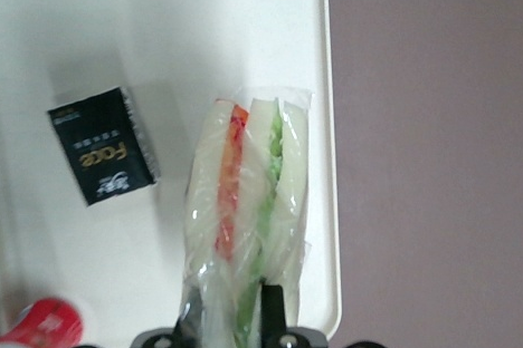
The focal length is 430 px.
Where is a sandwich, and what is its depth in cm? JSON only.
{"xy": [238, 224], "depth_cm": 14.9}
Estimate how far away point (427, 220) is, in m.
0.353
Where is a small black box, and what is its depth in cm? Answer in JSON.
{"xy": [102, 161], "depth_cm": 29.9}
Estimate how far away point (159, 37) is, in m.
0.317
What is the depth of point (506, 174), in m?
0.352
